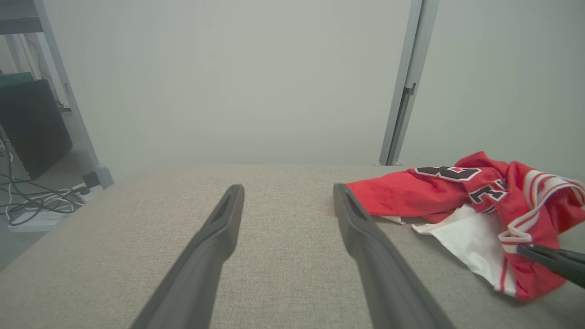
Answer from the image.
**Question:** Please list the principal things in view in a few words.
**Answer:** Red and white fabric, table, pale panels, cables, gripper fingers

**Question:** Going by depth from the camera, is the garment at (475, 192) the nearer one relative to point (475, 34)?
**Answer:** yep

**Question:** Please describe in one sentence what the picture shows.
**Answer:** Two dark gripper fingers extend over a beige surface with a crumpled red and white garment lying on the right, in front of pale panels.

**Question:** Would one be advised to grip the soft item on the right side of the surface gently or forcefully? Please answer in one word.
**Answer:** Gently

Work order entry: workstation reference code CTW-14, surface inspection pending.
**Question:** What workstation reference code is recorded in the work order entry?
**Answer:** CTW-14

